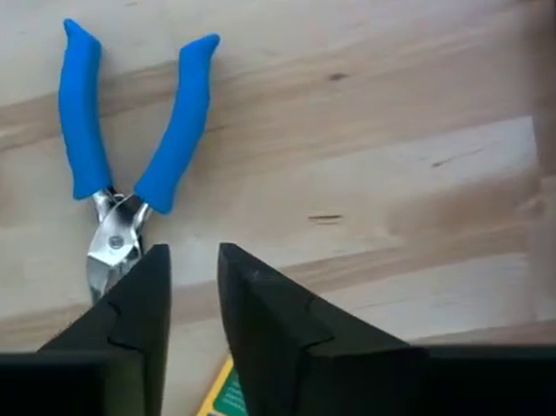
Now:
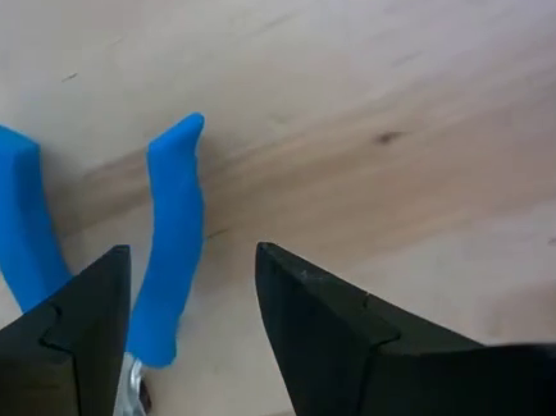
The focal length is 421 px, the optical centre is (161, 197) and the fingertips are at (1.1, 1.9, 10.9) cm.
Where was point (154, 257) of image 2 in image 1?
[166, 137]
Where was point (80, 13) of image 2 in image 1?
out of view
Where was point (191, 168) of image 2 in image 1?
[205, 72]
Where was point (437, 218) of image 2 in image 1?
[362, 138]
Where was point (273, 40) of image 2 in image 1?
out of view
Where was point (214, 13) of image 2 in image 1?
out of view
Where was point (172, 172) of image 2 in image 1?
[193, 71]
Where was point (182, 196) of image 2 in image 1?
[197, 92]
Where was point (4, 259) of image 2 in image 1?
[67, 127]
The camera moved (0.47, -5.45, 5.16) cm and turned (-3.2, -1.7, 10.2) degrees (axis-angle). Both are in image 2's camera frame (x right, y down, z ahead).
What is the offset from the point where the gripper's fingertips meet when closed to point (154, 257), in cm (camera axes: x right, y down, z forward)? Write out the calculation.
Same point in image 1: (166, 137)
Lens distortion: small
With the camera's turn undone = (166, 137) rotated by (3.2, 1.7, -10.2) degrees = (166, 112)
Parallax in y = 112 - 257 = -145 px
Pixels from centre = 112 - 197 = -85 px
Depth = (focal length · move down - pixels from centre · move ahead) / parallax = (421 · (-5.45) - (-85) · 5.16) / (-145) = (-2294.45 - (-438.6)) / (-145) = -1855.85 / (-145) = 12.8 cm
Right of the camera = (x - centre x) · depth / focal length = (154 - 161) · 12.8 / 421 = -0.2 cm
Down from the camera = (y - centre y) · depth / focal length = (257 - 197) · 12.8 / 421 = 1.8 cm
From the fingertips = (right, down, depth) - fingertips = (-0.2, 1.8, 12.8) - (1.1, 1.9, 10.9) = (-1.3, -0.1, 1.9) cm
Would the fingertips close on that exact spot? no
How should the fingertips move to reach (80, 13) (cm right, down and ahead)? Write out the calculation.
Same point in image 1: out of view, so can't triangulate
Depth by eye ≈ 11.7 cm
Right of the camera = (x - centre x) · depth / focal length = (80 - 161) · 11.7 / 421 = -2.3 cm
Down from the camera = (y - centre y) · depth / focal length = (13 - 197) · 11.7 / 421 = -5.1 cm
From the fingertips = (right, down, depth) - fingertips = (-2.3, -5.1, 11.7) - (1.1, 1.9, 10.9) = (-3.4, -7.0, 0.8) cm
Would the fingertips close on that exact spot? no
